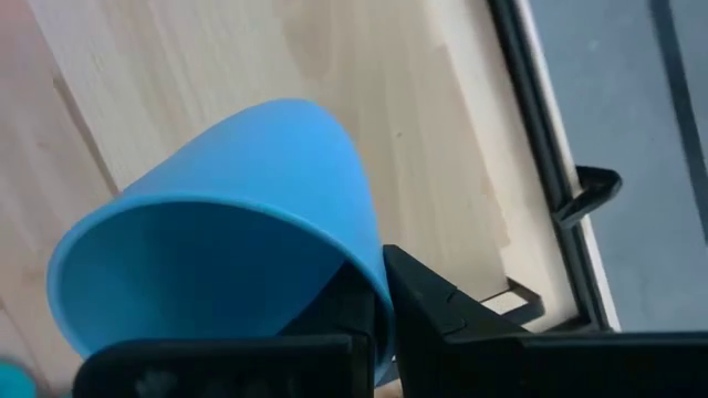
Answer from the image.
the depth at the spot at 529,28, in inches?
13.7 inches
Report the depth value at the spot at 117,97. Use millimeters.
191 millimeters
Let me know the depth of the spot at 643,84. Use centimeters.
140.6 centimeters
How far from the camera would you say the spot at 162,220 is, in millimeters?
114 millimeters
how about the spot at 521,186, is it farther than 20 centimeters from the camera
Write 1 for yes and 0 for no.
1
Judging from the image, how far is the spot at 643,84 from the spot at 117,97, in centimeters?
180.7 centimeters
